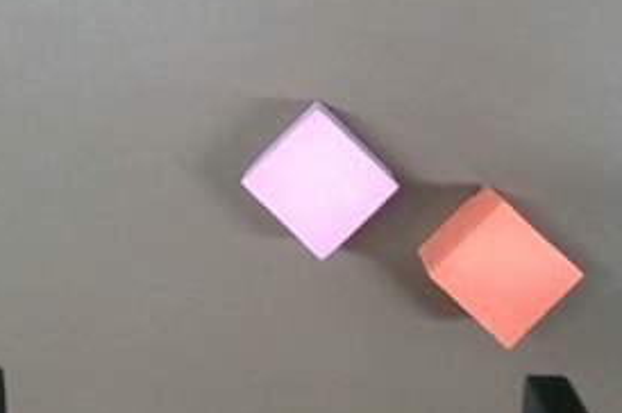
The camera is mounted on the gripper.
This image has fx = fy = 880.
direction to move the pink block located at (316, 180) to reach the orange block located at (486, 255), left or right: right
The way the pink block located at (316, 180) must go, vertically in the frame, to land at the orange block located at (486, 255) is down.
